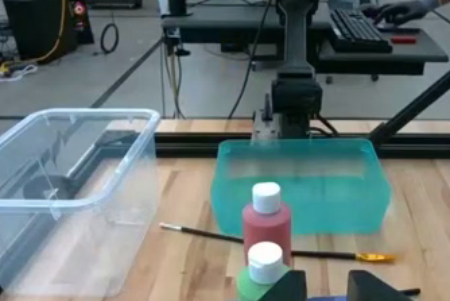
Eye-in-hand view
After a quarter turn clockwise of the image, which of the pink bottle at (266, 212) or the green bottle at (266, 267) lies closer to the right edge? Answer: the pink bottle
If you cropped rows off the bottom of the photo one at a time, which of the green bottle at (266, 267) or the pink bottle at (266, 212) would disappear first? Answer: the green bottle
